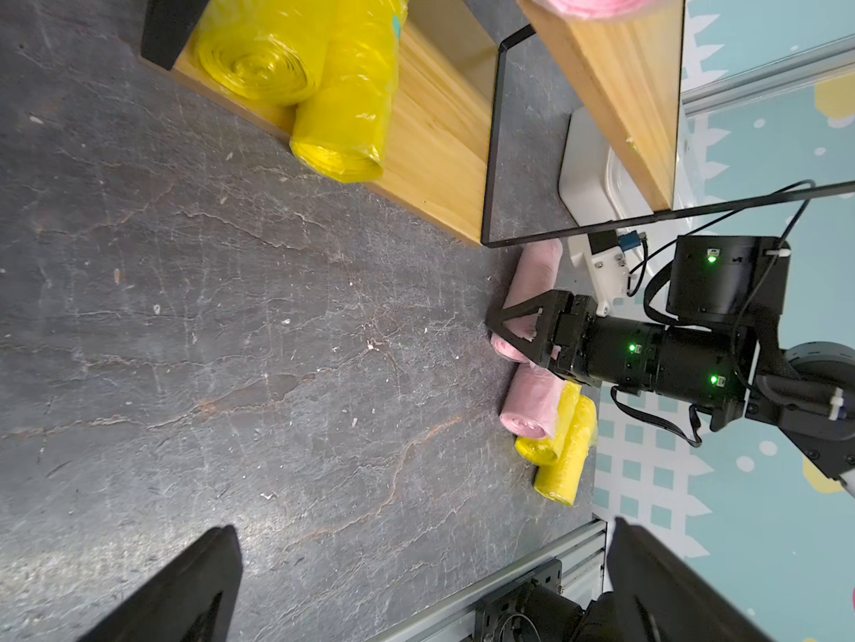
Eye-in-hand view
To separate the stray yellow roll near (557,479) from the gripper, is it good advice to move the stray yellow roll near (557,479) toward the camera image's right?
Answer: Yes.
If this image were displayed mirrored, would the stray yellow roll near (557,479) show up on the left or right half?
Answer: Left.
